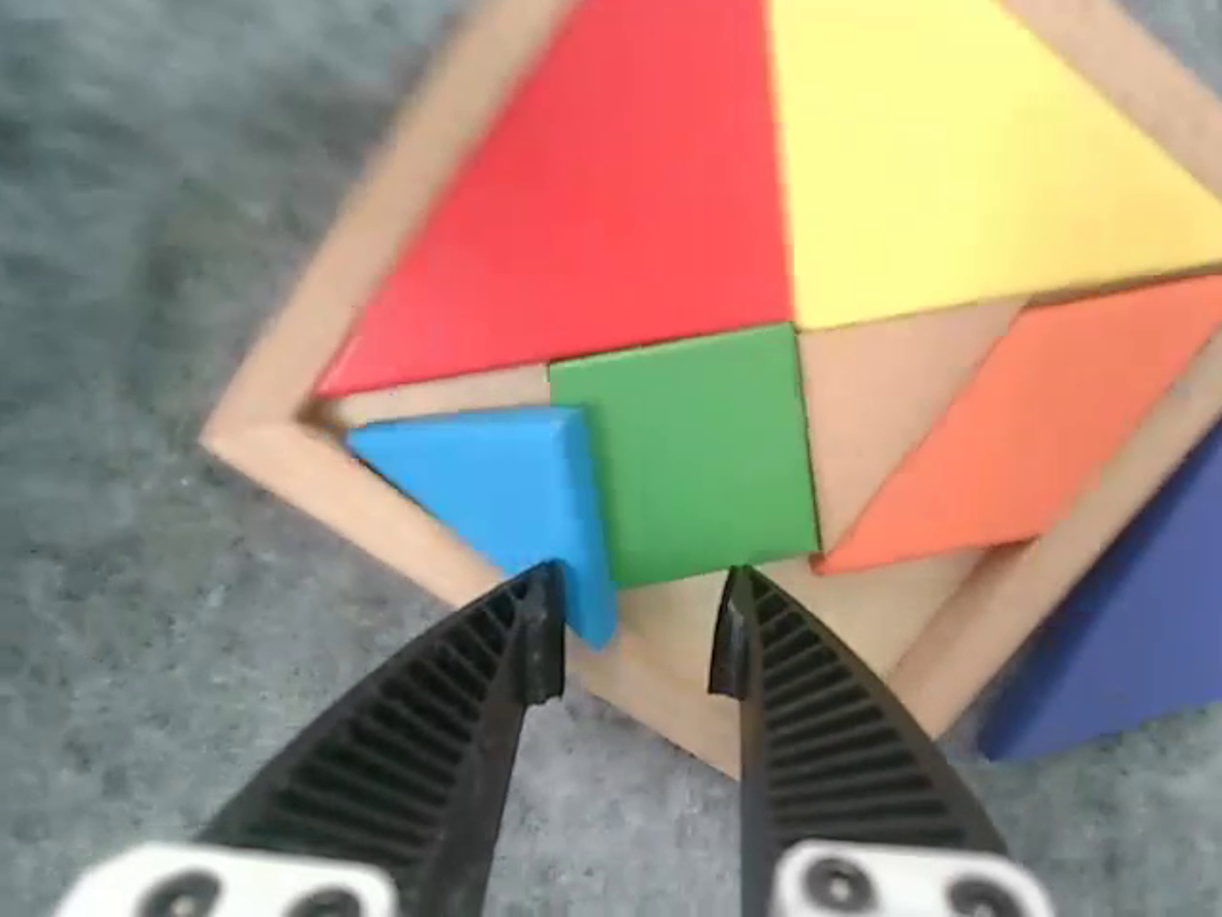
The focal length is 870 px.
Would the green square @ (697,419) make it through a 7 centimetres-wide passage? yes
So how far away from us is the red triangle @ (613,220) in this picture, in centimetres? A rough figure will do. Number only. 12
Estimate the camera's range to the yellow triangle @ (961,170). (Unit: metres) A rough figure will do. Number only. 0.12
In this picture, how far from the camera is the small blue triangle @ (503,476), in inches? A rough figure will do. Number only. 5
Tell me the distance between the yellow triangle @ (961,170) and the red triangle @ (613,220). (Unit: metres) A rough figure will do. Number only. 0.05
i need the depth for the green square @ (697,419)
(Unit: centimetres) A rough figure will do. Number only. 13
